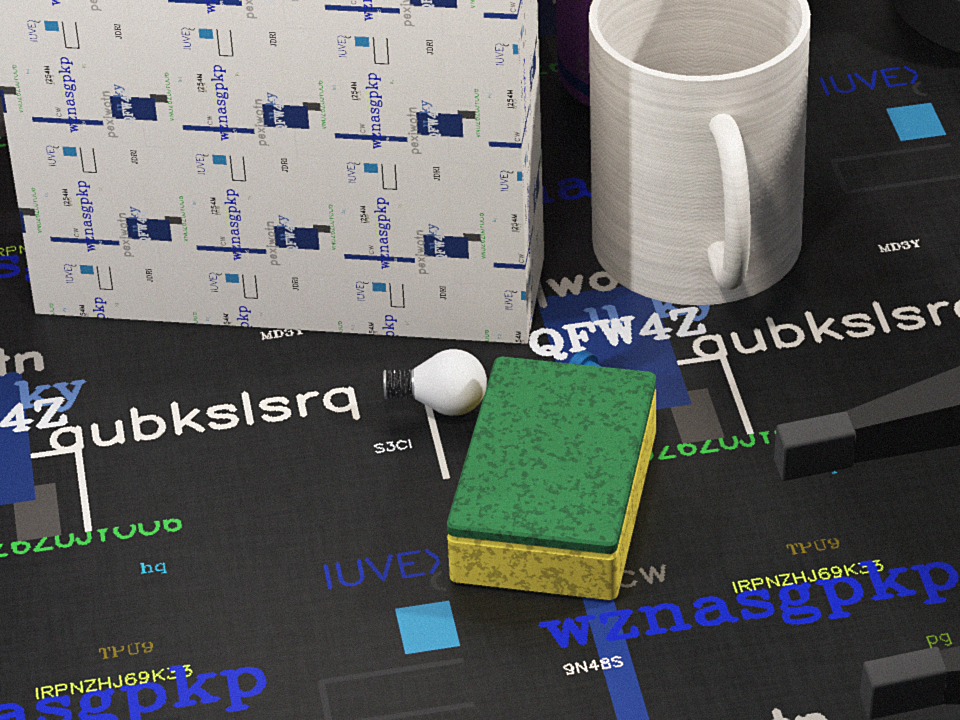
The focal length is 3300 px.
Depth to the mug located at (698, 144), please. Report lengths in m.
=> 1.29 meters
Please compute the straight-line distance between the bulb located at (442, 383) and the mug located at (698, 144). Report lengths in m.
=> 0.14 meters
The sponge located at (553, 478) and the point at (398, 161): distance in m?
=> 0.14 meters
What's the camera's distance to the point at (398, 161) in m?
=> 1.28 meters
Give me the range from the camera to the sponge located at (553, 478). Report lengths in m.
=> 1.23 meters
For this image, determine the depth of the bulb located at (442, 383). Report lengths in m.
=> 1.28 meters
